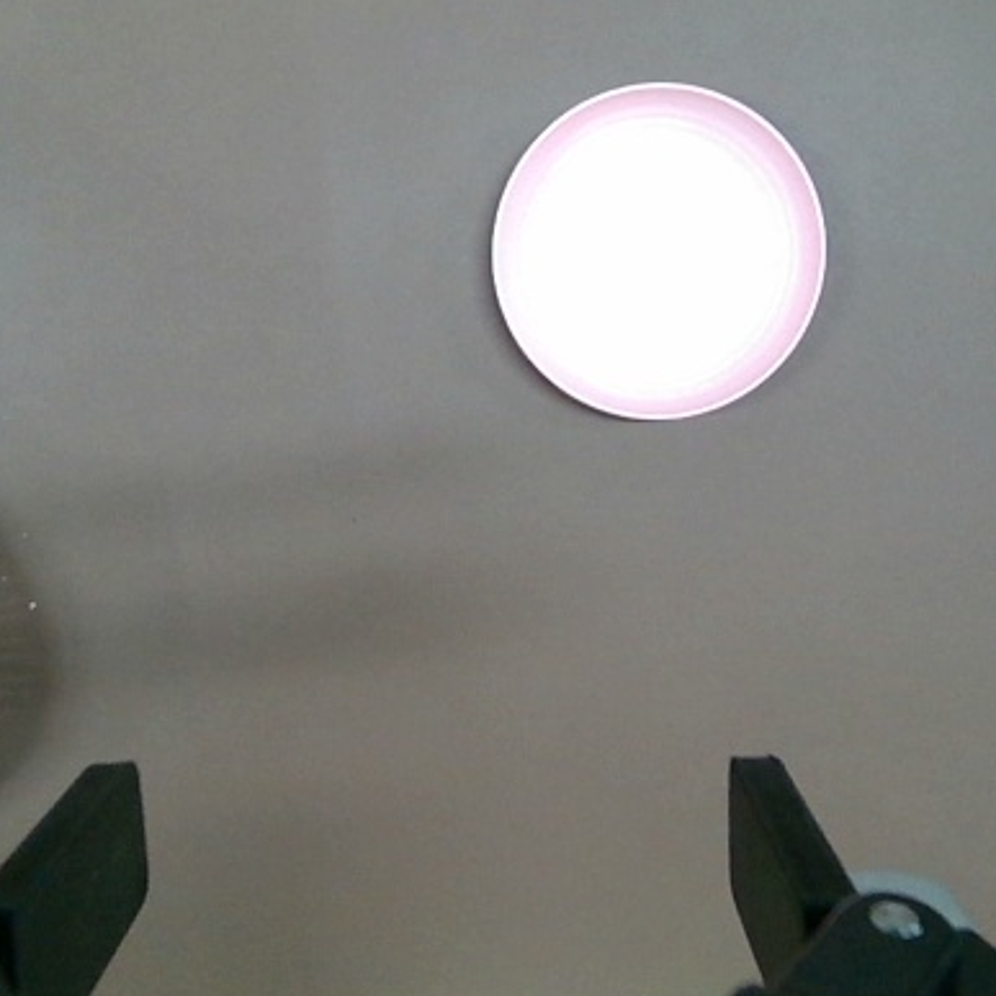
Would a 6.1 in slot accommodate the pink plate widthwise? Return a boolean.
false
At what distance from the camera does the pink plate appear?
23.6 in
